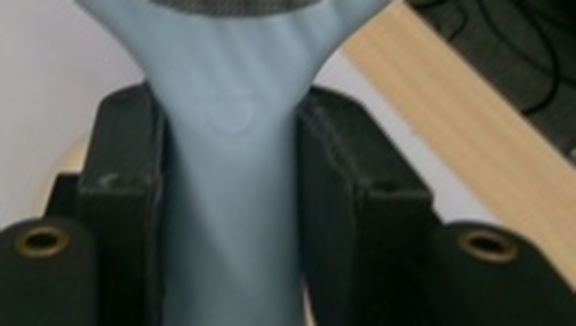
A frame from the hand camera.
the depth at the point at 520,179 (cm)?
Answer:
Depth: 42.9 cm.
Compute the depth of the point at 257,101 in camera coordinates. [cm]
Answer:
I'd say 9.3 cm.
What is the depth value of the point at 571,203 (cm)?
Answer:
I'd say 43.2 cm.
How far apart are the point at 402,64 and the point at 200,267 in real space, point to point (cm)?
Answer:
Around 37.2 cm.
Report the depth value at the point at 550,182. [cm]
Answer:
Estimated at 43.6 cm.
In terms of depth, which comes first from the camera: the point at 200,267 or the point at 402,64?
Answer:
Closer: the point at 200,267
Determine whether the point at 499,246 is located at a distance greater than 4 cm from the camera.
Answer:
yes
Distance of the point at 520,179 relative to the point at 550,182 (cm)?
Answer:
2.0 cm or so.
